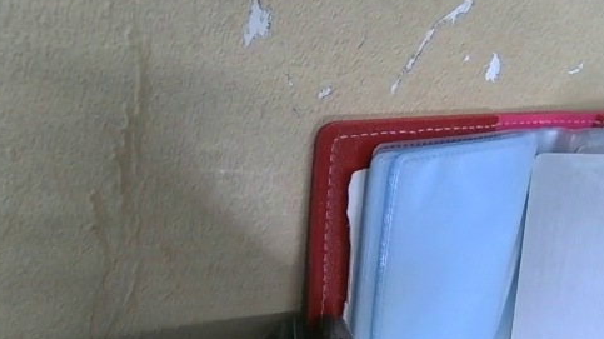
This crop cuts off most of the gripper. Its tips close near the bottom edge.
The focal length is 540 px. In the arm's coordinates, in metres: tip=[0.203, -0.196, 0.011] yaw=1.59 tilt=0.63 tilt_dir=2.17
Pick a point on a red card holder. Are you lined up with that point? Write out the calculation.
Red card holder: pixel (349, 139)
Where the gripper would land if lowered vertically: (301, 317)
Offset right in the picture: about 0.012 m
Offset up in the picture: about 0.052 m
Picture right, in the arm's axes = (cos(yaw), sin(yaw)) = (cos(1.59), sin(1.59)) = (-0.019, 1.000)
Picture up, in the arm's axes = (-sin(yaw), cos(yaw)) = (-1.000, -0.019)
Move = offset right * picture right + offset up * picture up = 0.012 * (-0.019, 1.000) + 0.052 * (-1.000, -0.019) = (-0.052, 0.011) m
Target = tip + move = (0.203, -0.196) + (-0.052, 0.011) = (0.151, -0.185) m
Distance to move = sqrt((-0.052)^2 + 0.011^2) = 0.053 m
Lined up (within 0.02 m)? 0.053 >= 0.02, so no
